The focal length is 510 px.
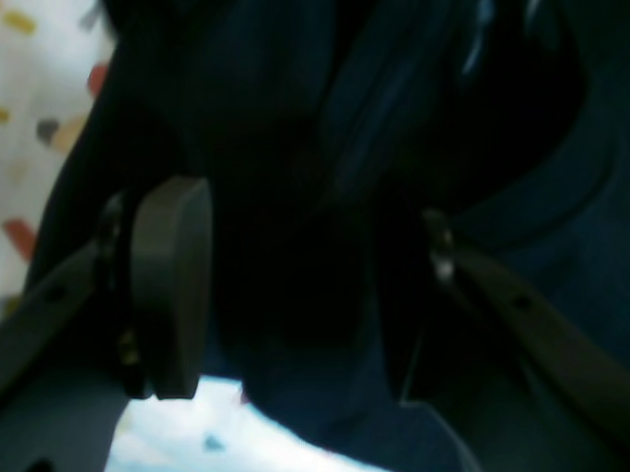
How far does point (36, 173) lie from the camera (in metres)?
0.158

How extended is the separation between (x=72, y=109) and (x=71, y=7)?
3.2 cm

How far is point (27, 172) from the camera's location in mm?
158

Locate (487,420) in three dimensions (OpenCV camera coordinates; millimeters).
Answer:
(26, 28, 76)

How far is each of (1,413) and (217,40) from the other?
0.121 m

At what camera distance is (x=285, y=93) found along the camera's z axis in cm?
15.3

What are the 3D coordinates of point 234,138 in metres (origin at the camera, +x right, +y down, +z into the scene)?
(-0.024, -0.029, 0.152)

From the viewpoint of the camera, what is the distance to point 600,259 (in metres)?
0.179

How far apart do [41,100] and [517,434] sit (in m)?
0.161

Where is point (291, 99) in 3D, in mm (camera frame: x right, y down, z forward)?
(-7, -41, 153)

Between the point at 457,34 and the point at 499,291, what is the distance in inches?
4.31

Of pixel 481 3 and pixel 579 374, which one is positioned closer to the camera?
pixel 579 374

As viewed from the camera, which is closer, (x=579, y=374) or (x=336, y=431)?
(x=579, y=374)

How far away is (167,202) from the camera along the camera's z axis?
0.302 feet

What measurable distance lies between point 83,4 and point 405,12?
0.101 metres

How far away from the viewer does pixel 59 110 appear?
159 millimetres

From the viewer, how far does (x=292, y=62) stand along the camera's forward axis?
153 mm

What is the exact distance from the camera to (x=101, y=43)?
0.161m

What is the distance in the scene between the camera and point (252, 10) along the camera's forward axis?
0.150 m

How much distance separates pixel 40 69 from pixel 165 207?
0.102 metres

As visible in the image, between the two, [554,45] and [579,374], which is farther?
[554,45]
